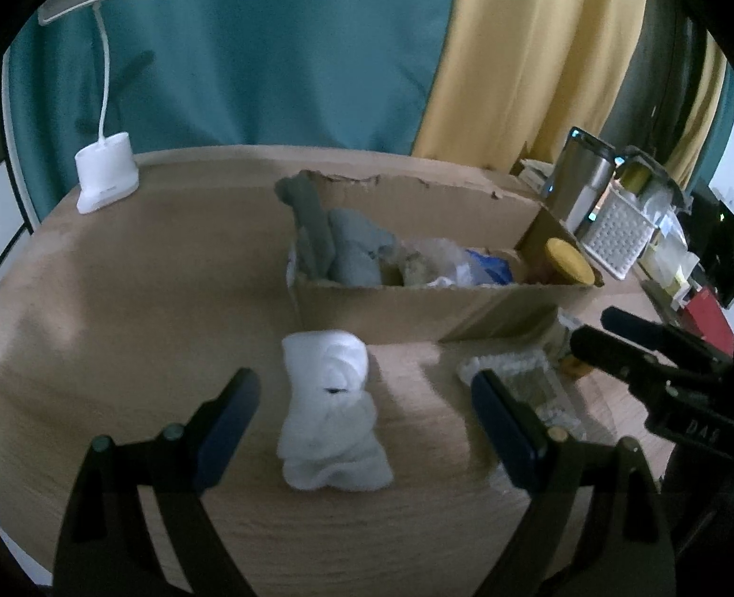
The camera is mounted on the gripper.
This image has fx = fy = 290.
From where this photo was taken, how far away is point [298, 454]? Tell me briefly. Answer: About 0.118 m from the camera.
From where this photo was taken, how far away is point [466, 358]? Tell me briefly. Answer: About 0.203 m from the camera.
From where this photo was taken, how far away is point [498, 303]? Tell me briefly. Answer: About 0.176 m from the camera.
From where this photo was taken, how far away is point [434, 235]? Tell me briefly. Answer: About 0.277 m from the camera.
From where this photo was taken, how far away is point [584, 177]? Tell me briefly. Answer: About 0.313 m from the camera.
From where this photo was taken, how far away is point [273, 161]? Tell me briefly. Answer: About 0.380 m from the camera.
